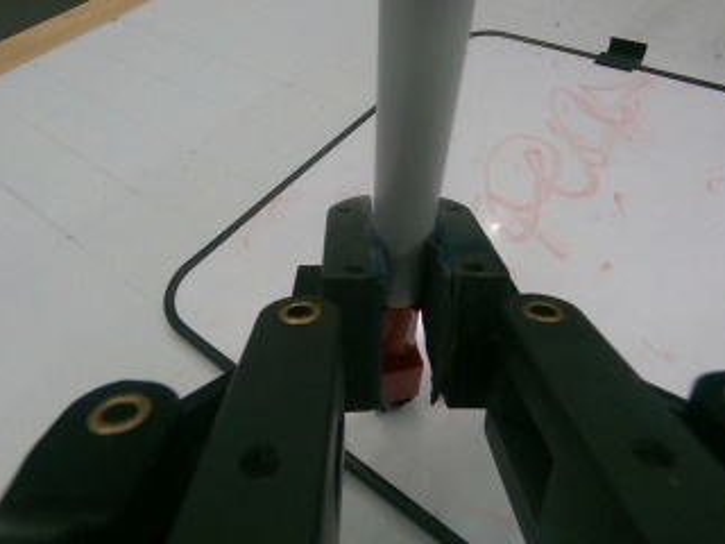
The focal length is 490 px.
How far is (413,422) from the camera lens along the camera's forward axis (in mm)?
126

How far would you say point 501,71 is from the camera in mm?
223

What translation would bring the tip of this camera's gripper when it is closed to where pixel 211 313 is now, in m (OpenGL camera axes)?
(-0.053, -0.018, -0.047)

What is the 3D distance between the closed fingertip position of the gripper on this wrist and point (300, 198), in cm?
8.4

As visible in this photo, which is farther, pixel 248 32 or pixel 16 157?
pixel 248 32

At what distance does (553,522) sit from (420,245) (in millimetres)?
53

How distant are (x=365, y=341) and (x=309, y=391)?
0.94 inches

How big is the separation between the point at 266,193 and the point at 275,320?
0.406 feet

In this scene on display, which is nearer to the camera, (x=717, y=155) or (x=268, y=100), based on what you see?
(x=717, y=155)

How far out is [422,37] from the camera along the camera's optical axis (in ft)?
0.231

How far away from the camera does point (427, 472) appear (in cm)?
11.8

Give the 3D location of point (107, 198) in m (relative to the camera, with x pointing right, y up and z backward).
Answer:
(-0.104, 0.030, -0.200)

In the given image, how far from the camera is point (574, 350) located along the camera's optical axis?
6.8 cm

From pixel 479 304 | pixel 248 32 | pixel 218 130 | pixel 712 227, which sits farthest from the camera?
pixel 248 32

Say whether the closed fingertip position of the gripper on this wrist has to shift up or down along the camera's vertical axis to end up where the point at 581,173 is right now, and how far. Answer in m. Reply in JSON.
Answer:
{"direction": "up", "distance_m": 0.031}

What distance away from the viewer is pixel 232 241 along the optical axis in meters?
0.174

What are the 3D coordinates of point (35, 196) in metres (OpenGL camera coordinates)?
(-0.137, 0.032, -0.206)

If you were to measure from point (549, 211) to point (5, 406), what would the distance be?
180mm

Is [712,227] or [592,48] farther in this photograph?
[592,48]

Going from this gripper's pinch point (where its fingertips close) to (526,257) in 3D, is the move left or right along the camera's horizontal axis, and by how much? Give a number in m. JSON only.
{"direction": "right", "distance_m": 0.045}

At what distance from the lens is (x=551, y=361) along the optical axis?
0.215 ft

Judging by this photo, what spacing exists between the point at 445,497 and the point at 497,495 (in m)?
0.012

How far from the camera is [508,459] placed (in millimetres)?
78

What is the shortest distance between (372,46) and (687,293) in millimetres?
190

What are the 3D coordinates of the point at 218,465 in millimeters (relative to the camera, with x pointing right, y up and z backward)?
(-15, -20, -51)

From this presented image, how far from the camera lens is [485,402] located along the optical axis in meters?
0.088

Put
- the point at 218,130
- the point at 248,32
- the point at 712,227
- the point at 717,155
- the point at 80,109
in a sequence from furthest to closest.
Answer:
the point at 248,32
the point at 80,109
the point at 218,130
the point at 717,155
the point at 712,227
